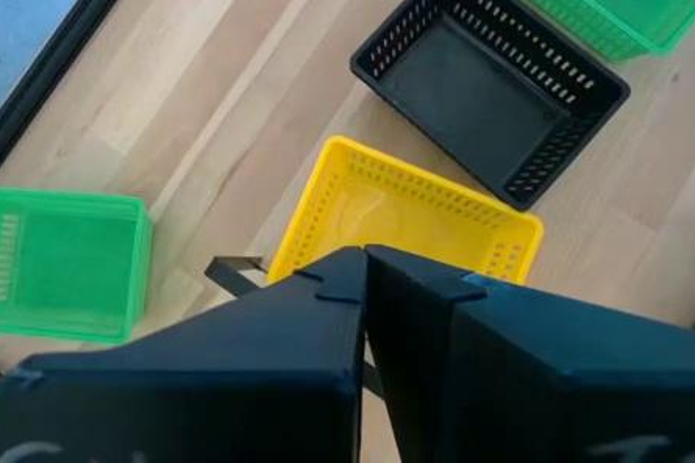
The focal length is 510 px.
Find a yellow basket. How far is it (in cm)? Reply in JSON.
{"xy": [374, 202], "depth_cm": 40.3}
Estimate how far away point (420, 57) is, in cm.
41.1
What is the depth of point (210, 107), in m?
0.458
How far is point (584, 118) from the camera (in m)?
0.363
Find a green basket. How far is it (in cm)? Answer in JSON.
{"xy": [53, 246], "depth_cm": 44.7}
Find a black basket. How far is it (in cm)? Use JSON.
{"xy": [495, 85], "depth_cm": 40.6}
